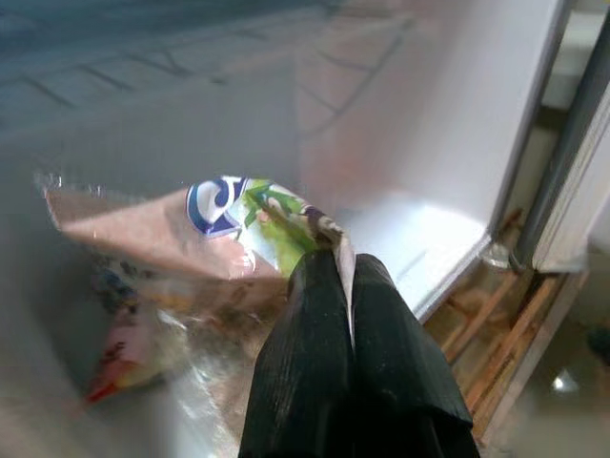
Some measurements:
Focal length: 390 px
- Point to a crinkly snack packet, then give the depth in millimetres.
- (237, 223), 104 mm
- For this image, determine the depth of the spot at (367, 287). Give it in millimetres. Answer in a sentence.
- From the lens, the spot at (367, 287) is about 72 mm away.
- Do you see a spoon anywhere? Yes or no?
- no
